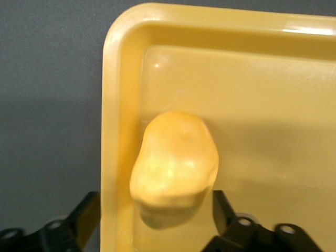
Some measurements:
Question: The yellow-orange potato near (176, 158) width?
Answer: Approximately 70 millimetres.

Question: How much length does the yellow-orange potato near (176, 158) have?
Answer: Approximately 102 millimetres.

Question: The tray near (273, 94) and the yellow-orange potato near (176, 158): which is further from the camera?
Answer: The tray.

